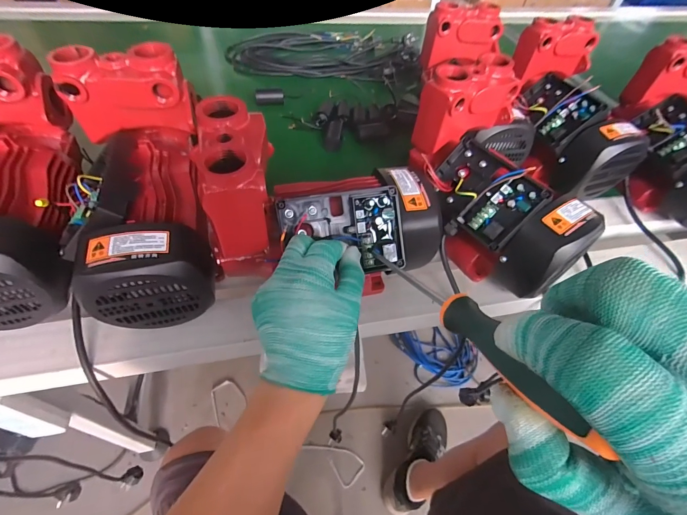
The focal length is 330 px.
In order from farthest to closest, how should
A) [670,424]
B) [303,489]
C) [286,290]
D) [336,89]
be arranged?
[303,489]
[336,89]
[286,290]
[670,424]

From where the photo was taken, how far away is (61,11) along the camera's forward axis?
4.741ft

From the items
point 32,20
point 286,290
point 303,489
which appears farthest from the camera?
point 32,20

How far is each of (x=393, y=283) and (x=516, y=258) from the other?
147 millimetres

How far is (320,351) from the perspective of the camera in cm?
25.9

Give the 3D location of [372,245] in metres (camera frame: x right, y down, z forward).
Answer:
(0.030, -0.013, 0.344)

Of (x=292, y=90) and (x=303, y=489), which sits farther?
(x=303, y=489)

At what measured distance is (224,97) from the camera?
292mm

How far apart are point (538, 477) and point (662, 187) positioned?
607mm

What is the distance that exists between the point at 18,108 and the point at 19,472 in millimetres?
988

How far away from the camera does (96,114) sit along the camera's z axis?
34.9 cm

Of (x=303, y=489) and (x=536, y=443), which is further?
(x=303, y=489)

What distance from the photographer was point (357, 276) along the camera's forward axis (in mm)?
303

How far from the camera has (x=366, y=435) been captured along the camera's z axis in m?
0.99

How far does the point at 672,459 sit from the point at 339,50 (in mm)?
985

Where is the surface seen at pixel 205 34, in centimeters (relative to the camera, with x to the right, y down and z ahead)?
(-96.2, -155.5, 232.1)

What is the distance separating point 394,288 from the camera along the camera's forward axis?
0.43m

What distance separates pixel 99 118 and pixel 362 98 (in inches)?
17.93

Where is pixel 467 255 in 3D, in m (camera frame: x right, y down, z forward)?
(0.167, -0.003, 0.449)

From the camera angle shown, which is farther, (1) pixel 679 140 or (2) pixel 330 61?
(2) pixel 330 61

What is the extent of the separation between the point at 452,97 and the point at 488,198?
12.1cm

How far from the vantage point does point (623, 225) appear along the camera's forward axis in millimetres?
550

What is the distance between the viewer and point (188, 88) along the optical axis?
380mm
